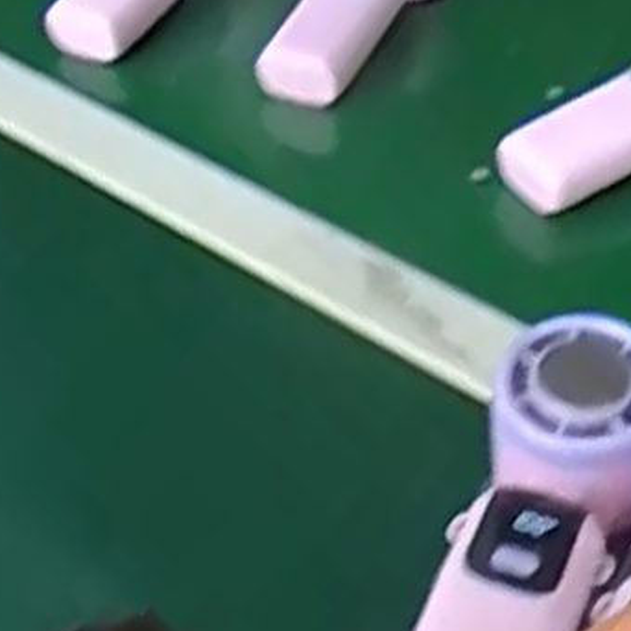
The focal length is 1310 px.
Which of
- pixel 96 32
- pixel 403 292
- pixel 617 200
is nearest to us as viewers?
pixel 403 292

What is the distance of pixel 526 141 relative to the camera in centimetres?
57.6

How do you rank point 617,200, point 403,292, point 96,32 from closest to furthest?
point 403,292, point 617,200, point 96,32

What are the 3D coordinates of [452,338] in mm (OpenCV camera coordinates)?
(54, 9, 510)

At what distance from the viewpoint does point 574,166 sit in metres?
0.560

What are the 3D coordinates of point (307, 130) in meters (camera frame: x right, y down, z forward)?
(-0.004, -0.091, 0.656)

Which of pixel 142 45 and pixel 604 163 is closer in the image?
pixel 604 163

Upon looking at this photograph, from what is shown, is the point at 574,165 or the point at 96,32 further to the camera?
the point at 96,32

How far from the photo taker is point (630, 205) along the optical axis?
0.593 m

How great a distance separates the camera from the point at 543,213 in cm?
56.7

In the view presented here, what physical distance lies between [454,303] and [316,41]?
189 mm

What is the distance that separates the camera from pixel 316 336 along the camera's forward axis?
2.003ft

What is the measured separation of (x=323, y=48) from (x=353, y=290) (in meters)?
0.154

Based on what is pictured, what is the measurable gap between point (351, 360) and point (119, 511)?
127 mm

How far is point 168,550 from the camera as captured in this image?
1.974 ft

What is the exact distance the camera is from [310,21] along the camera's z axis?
655 mm

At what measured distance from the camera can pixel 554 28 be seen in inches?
40.03

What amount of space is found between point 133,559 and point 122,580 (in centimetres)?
1.0

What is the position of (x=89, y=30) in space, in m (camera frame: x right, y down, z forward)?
(-0.112, -0.141, 0.672)

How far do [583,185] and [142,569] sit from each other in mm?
261

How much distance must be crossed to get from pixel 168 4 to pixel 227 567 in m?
0.297

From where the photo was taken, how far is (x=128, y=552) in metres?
0.595
